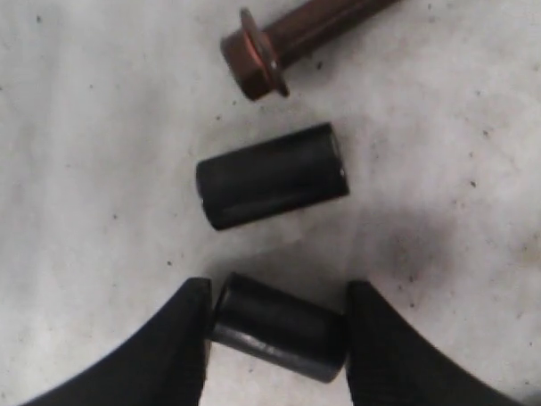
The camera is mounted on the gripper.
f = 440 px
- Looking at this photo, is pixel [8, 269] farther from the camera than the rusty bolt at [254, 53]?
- yes
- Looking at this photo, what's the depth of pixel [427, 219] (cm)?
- about 11cm
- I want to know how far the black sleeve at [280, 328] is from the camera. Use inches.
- about 4in
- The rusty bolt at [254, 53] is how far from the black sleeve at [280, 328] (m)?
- about 0.06m
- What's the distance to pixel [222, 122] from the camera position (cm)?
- about 11cm
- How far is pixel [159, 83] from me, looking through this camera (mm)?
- about 108mm
